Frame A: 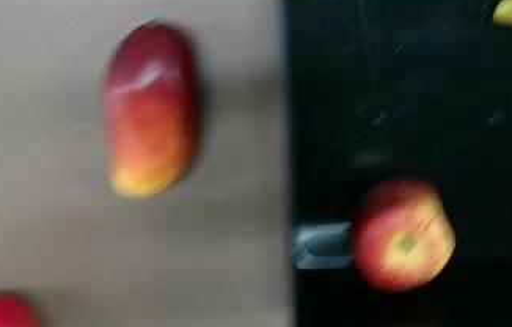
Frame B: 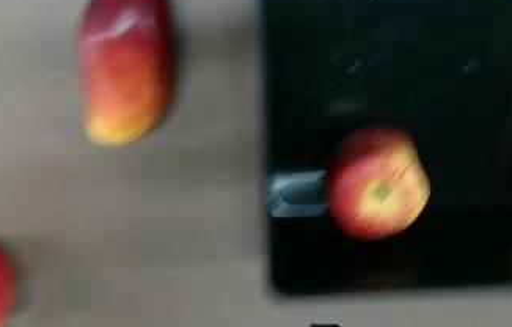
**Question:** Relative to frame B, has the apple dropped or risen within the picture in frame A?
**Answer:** dropped

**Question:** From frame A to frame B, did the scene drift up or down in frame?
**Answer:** up

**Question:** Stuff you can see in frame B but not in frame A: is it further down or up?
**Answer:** down

